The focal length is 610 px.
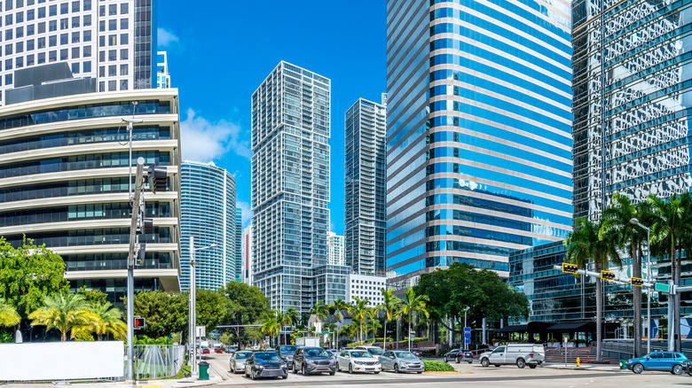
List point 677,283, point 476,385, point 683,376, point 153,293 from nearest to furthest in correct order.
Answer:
point 476,385
point 683,376
point 677,283
point 153,293

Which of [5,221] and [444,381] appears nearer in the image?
[444,381]

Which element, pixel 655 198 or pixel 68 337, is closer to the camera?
pixel 655 198

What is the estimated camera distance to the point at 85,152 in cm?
7175

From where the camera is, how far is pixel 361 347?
1751 inches

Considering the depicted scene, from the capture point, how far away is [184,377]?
121 ft

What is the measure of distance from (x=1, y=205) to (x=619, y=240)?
68308 mm

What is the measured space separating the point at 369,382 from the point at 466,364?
29071mm

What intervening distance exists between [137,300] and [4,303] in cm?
1589

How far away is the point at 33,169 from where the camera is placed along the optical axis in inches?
2896

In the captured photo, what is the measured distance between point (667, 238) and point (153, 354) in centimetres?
4073

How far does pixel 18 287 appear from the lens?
5181 centimetres

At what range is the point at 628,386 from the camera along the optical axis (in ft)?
88.3

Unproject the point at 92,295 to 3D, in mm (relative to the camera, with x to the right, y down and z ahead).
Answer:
(-26838, 10764, 64312)

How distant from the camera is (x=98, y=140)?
72500mm

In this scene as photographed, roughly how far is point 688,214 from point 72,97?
6720 centimetres

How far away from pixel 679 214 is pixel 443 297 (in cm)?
3271

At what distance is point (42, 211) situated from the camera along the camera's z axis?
7331 centimetres

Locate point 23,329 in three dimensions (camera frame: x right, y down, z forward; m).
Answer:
(-35.66, 15.06, 67.12)

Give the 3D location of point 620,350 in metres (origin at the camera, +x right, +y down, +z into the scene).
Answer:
(26.58, 15.16, 58.75)

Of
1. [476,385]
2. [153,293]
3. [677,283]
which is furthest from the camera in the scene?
[153,293]

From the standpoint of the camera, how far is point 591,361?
5659cm

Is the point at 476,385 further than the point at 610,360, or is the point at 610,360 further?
the point at 610,360
